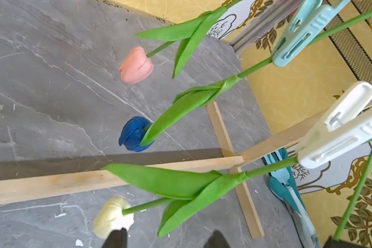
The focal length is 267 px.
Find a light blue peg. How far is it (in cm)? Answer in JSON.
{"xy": [302, 29], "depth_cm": 20.3}
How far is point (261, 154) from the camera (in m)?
0.514
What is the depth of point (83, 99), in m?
0.430
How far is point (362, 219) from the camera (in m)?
0.652
